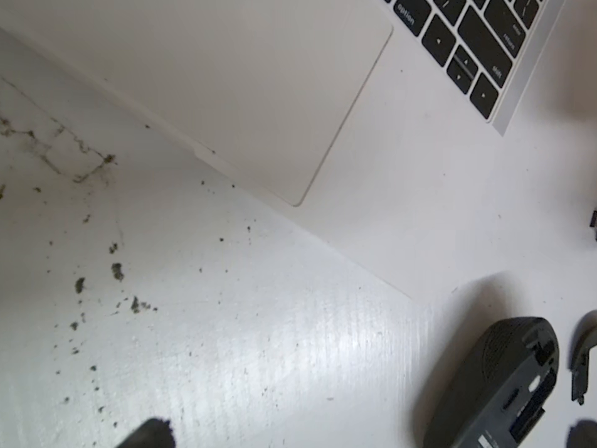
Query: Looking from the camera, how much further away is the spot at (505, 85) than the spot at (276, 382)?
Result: 3.5 cm
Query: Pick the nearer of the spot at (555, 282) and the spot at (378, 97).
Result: the spot at (378, 97)
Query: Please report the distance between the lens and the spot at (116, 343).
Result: 15.5 cm
